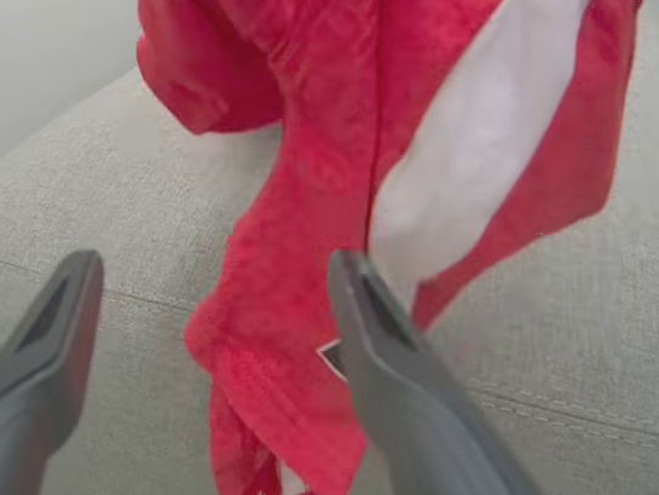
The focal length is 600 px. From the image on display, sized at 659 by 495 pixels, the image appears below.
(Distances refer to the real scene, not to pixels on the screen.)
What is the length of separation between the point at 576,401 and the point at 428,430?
22.4 centimetres

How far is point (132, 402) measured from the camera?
30.7 cm

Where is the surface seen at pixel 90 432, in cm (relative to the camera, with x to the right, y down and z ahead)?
(-13.6, 10.6, 32.5)

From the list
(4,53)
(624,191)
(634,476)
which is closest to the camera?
(634,476)

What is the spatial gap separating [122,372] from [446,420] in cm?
26.8

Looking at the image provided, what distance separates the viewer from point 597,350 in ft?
0.917

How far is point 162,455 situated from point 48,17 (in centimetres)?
73.8

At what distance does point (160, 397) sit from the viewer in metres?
0.300

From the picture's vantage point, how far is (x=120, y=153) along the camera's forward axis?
38.6 cm

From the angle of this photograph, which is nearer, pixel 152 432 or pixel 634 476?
pixel 634 476

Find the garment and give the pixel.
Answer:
[353, 52]

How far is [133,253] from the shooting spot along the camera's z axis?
31.8 cm

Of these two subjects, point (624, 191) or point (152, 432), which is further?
point (624, 191)

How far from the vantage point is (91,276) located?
93 millimetres

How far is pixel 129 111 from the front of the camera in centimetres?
43.9

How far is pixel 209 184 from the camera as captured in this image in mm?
352

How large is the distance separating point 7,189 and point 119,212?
3.75 inches

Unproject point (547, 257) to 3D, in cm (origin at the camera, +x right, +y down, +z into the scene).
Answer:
(10.6, 0.4, 31.1)
